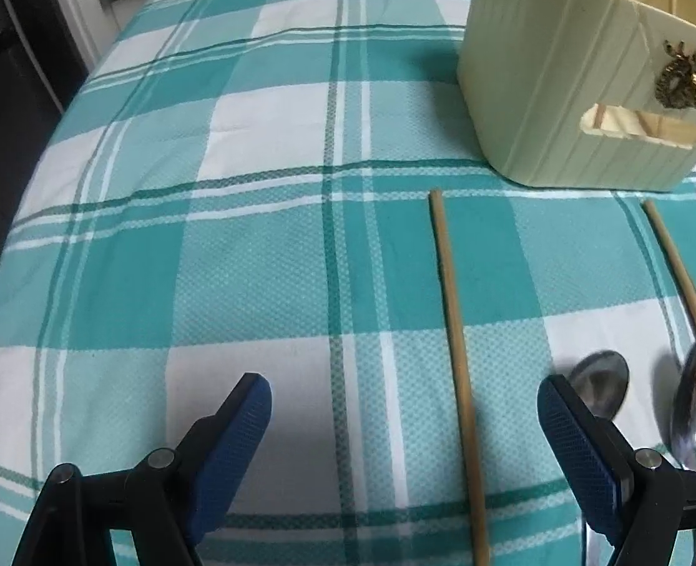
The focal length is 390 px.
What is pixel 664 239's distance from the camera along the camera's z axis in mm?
172

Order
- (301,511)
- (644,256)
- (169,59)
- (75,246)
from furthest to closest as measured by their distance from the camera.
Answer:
(169,59)
(75,246)
(644,256)
(301,511)

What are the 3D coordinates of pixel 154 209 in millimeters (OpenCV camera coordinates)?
(-115, -42, 204)

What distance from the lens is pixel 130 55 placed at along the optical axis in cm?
30.0

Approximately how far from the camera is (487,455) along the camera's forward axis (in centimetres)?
13.9

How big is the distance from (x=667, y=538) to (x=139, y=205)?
264 mm

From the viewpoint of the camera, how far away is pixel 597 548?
113mm

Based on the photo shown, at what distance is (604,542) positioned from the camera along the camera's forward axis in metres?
0.113

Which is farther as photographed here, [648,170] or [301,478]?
[648,170]

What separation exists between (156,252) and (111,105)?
17.9cm

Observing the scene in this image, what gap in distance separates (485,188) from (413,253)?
5.9 cm

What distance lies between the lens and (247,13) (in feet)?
1.015

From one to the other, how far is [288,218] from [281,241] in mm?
13

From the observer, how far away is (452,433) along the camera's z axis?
145 millimetres

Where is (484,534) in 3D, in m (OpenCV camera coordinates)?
(0.051, 0.103, 0.125)

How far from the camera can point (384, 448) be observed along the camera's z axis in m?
0.144

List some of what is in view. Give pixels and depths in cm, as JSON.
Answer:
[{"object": "cream utensil holder", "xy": [599, 68], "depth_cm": 11.7}, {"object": "single wooden chopstick", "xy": [461, 387], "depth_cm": 15.3}]

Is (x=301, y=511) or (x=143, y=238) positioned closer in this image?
(x=301, y=511)
